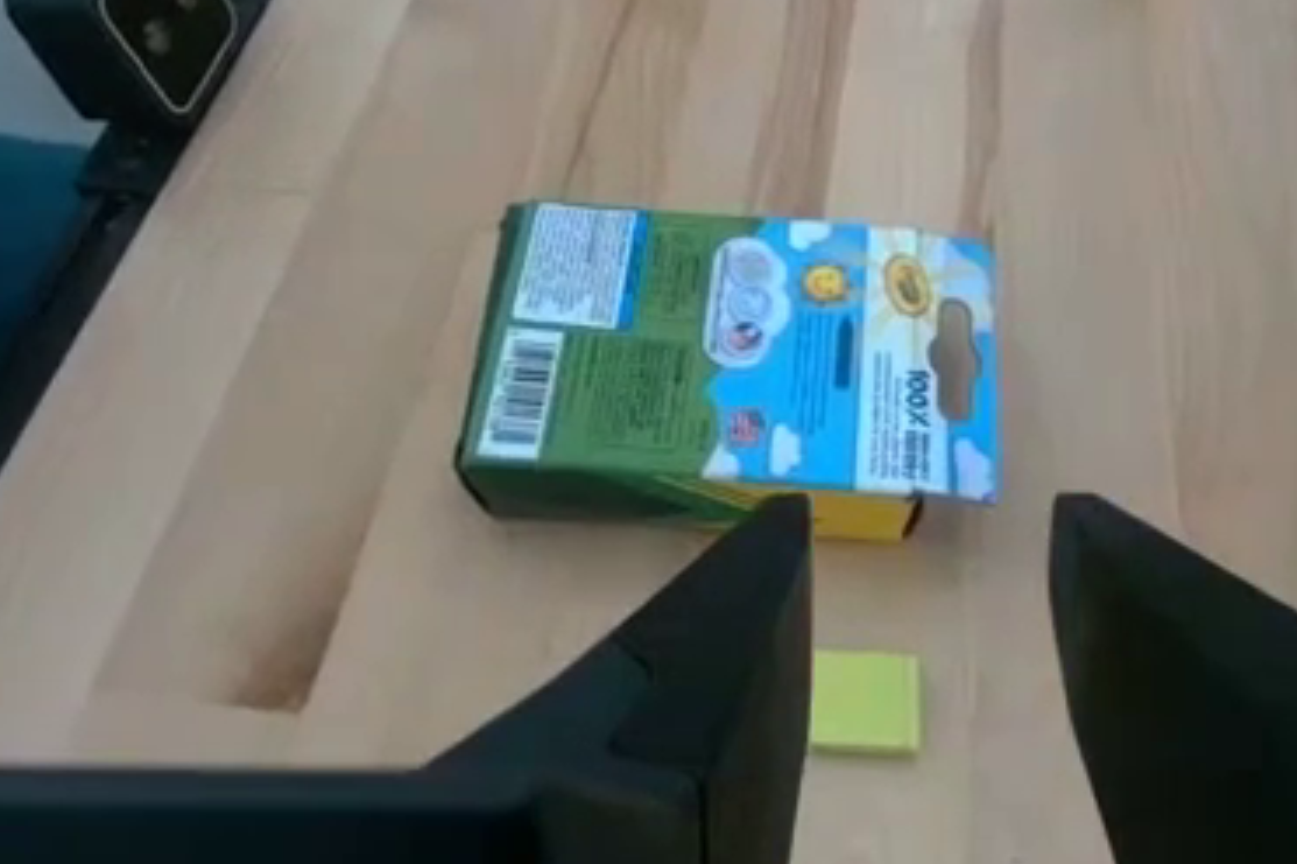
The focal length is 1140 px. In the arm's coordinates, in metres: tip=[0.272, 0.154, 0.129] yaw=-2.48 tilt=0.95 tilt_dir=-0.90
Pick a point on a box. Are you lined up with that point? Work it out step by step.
Box: at (732, 358)
Going straight down, the gripper lands at: (877, 829)
Offset right in the picture: about -0.032 m
Offset up in the picture: about 0.094 m
Picture right, in the arm's axes = (cos(yaw), sin(yaw)) = (cos(-2.48), sin(-2.48)) = (-0.789, -0.614)
Picture up, in the arm's axes = (-sin(yaw), cos(yaw)) = (0.614, -0.789)
Move = offset right * picture right + offset up * picture up = -0.032 * (-0.789, -0.614) + 0.094 * (0.614, -0.789) = (0.083, -0.055) m
Target = tip + move = (0.272, 0.154) + (0.083, -0.055) = (0.355, 0.099) m
Distance to move = sqrt(0.083^2 + (-0.055)^2) = 0.100 m
Lined up (within 0.02 m)? 0.100 >= 0.02, so no
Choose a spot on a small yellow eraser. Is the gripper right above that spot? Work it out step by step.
Small yellow eraser: at (865, 722)
Going straight down, the gripper lands at: (877, 829)
Offset right in the picture: about -0.002 m
Offset up in the picture: about 0.020 m
Picture right, in the arm's axes = (cos(yaw), sin(yaw)) = (cos(-2.48), sin(-2.48)) = (-0.789, -0.614)
Picture up, in the arm's axes = (-sin(yaw), cos(yaw)) = (0.614, -0.789)
Move = offset right * picture right + offset up * picture up = -0.002 * (-0.789, -0.614) + 0.020 * (0.614, -0.789) = (0.014, -0.015) m
Target = tip + move = (0.272, 0.154) + (0.014, -0.015) = (0.286, 0.139) m
Distance to move = sqrt(0.014^2 + (-0.015)^2) = 0.021 m
Lined up (within 0.02 m)? 0.021 >= 0.02, so no
